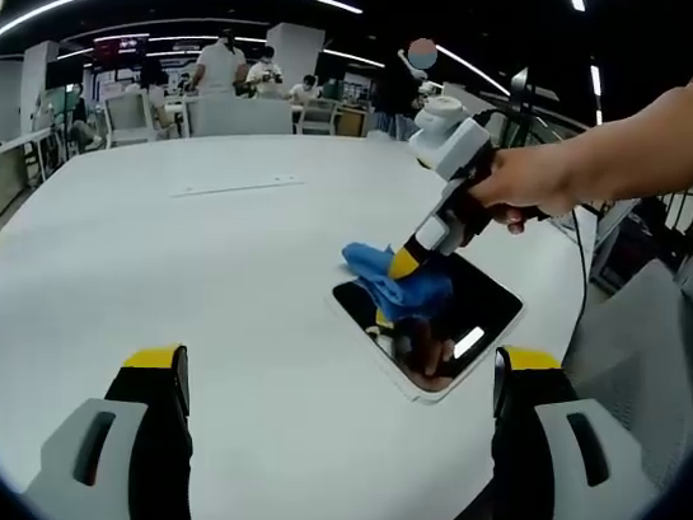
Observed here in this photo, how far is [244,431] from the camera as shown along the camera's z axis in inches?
6.29

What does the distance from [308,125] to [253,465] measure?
3402mm

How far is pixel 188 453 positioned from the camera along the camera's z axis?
0.206 ft

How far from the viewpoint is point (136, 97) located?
1.151m

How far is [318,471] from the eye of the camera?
14.5 centimetres

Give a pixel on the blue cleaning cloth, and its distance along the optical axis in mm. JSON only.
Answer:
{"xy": [396, 284], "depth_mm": 292}

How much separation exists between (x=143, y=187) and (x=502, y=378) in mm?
705

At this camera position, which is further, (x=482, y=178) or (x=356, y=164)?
(x=356, y=164)

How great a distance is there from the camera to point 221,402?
175 millimetres

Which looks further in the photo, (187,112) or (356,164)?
(187,112)

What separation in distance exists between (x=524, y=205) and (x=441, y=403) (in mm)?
189

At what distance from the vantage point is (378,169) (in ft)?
2.687

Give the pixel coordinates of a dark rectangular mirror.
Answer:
(455, 322)

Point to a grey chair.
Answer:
[645,347]

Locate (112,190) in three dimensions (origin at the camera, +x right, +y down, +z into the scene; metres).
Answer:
(-0.575, -0.163, 0.458)

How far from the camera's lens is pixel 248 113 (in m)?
1.084

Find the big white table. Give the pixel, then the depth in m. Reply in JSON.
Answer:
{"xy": [174, 270], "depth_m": 0.289}

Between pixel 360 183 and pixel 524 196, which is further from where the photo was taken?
pixel 360 183

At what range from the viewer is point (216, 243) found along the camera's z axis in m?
0.353

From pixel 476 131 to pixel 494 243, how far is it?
354 millimetres

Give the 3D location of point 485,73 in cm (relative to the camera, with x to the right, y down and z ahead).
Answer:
(280.0, -362.8, 384.2)
